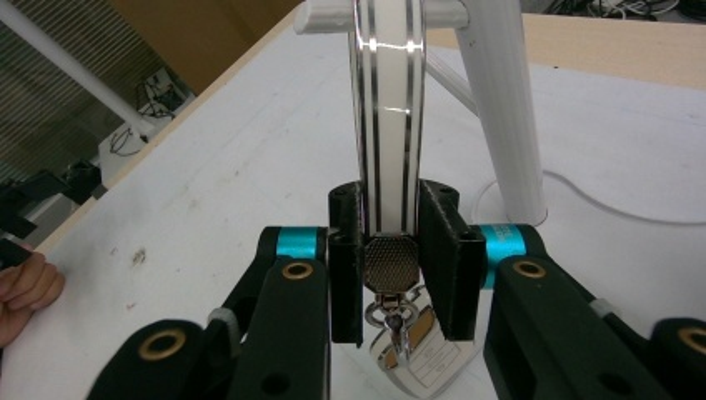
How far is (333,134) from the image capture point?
330 millimetres

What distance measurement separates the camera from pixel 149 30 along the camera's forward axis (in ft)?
5.152

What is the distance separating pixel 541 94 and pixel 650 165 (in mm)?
89

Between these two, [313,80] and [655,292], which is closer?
[655,292]

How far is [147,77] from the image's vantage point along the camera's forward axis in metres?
2.162

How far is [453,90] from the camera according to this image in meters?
0.154

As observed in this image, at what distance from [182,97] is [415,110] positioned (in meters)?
2.298

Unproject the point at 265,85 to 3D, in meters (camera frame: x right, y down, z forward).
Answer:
(-0.108, -0.141, 0.450)

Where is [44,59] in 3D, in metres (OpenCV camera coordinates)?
(-1.755, -0.799, 2.047)

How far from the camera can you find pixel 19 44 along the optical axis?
196.5cm

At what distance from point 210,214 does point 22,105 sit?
2.595 metres

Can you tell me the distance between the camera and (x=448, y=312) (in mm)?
77

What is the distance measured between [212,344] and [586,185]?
7.85 inches

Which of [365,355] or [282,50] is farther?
[282,50]

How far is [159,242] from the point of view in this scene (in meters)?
0.357

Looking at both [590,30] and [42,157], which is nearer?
[590,30]

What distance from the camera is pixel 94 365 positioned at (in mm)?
295

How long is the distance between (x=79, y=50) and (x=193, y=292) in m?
2.299

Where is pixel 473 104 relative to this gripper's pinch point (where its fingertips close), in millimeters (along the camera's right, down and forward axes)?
(42, -46, 39)

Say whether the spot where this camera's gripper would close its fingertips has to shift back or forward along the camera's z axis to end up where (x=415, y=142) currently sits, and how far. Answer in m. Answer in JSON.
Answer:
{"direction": "back", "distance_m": 0.029}

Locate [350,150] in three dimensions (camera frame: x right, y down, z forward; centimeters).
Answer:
(-0.2, -4.1, 30.7)

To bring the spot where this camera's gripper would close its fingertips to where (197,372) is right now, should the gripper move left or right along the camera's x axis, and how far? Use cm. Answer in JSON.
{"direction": "left", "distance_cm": 3.0}

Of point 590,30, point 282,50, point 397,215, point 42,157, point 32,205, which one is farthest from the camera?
point 42,157

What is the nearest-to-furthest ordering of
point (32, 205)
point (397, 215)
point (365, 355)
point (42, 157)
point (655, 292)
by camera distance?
point (397, 215) → point (655, 292) → point (365, 355) → point (32, 205) → point (42, 157)

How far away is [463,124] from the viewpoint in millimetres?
267

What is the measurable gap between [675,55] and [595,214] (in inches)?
5.86

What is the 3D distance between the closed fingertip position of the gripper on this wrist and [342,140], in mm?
216
